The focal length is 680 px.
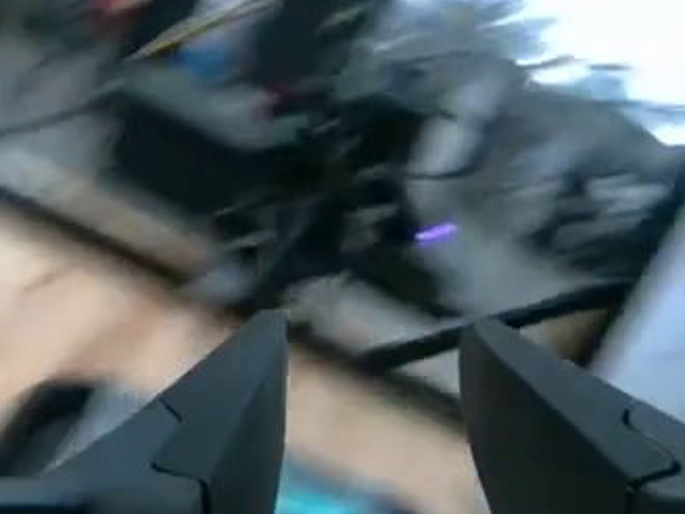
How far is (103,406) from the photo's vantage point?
413 mm

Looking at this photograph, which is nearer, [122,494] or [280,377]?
[122,494]

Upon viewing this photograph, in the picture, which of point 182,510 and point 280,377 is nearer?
point 182,510

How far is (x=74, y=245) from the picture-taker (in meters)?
0.544

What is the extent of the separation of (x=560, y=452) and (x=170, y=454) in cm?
4.0

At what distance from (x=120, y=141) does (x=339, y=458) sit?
1.527ft

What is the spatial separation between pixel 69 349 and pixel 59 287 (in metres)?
0.070

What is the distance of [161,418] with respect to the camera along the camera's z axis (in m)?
0.070

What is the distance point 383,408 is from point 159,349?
0.631ft

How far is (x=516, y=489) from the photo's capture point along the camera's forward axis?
8.5cm

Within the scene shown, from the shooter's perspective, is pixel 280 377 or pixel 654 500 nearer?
pixel 654 500

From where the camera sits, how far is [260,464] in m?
0.081

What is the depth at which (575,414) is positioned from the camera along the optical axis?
0.073m

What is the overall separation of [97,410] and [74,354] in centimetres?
5.1

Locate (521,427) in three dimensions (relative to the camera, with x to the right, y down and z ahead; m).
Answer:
(0.021, 0.020, 0.083)

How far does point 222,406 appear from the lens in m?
0.073

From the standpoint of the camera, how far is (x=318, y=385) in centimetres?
54.9

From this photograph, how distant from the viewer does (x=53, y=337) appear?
0.441 meters

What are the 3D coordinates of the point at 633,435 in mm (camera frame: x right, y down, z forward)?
(28, 17, 68)

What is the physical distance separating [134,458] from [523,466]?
0.153ft

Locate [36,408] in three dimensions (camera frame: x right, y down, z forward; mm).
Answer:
(-176, 87, 385)
